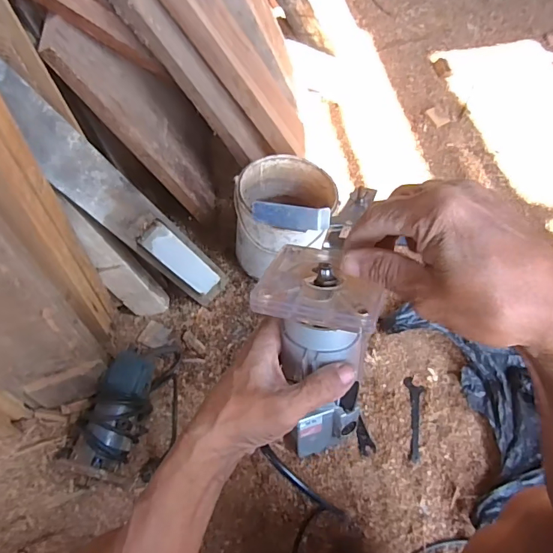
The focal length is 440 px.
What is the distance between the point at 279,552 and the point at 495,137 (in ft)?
3.593

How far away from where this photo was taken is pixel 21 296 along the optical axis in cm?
54.1

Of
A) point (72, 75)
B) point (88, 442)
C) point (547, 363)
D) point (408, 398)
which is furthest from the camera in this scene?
point (408, 398)

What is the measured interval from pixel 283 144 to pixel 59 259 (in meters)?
0.479

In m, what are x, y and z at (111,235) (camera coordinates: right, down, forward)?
(-0.267, -0.066, 0.703)

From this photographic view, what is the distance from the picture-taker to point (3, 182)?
492 mm

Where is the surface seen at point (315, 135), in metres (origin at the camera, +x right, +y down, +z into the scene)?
(0.096, -0.346, 1.069)

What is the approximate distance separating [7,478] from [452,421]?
0.751m

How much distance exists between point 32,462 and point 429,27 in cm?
149.6

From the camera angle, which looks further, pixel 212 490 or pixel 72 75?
pixel 72 75

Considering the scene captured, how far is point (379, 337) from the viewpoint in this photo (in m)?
0.839

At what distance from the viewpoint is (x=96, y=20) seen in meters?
0.627

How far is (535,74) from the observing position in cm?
120.6

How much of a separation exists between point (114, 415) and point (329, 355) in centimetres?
49.8

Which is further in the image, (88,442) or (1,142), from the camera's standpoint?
(88,442)

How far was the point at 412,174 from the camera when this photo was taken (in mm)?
1062

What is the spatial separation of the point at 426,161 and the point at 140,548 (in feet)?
3.351

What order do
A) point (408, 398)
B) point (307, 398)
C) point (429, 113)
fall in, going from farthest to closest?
point (429, 113) > point (408, 398) > point (307, 398)

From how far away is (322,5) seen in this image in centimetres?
105.6

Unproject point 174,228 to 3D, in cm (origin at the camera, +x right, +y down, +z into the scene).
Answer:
(-17.4, -8.2, 74.1)

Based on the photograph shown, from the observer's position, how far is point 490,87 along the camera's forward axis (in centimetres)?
120.7

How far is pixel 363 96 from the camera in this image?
45.16 inches
